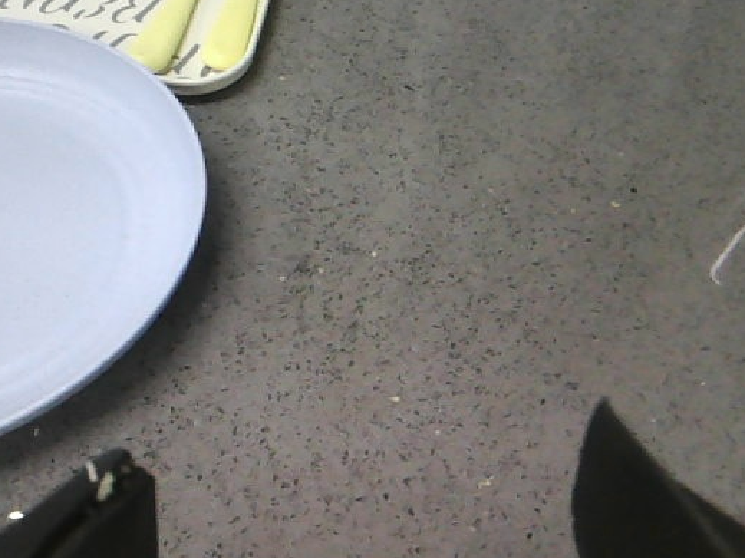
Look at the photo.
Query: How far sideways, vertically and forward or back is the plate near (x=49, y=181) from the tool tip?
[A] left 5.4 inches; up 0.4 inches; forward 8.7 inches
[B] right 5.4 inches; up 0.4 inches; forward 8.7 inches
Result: A
